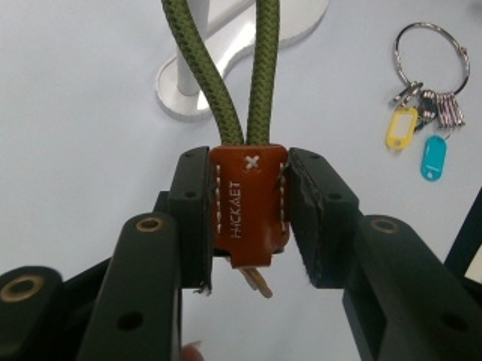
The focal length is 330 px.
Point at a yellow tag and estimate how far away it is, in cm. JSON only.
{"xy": [405, 116], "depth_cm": 32.1}
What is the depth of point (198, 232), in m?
0.077
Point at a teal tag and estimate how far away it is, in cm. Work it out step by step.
Position in the image: (431, 169)
Edges: (429, 179), (438, 138)
Size in pixels = √((438 - 429)² + (179 - 138)²) = 42 px
Actual size ≈ 4.3 cm
Distance = focal length × actual size / size in pixels = 330 × 4.3 / 42 = 33.8 cm
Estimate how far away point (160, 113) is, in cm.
29.3
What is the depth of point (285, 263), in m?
0.286
